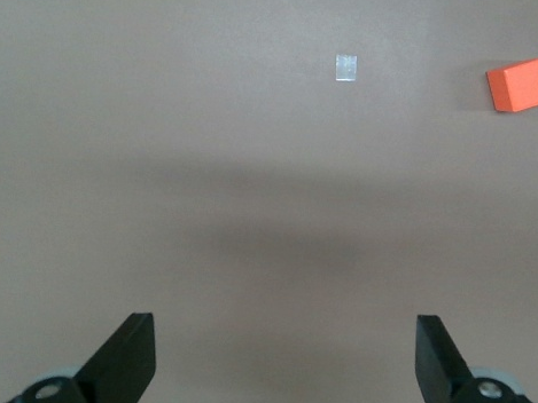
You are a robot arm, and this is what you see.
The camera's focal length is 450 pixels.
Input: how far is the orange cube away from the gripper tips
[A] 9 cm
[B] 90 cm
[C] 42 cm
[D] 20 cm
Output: [C] 42 cm
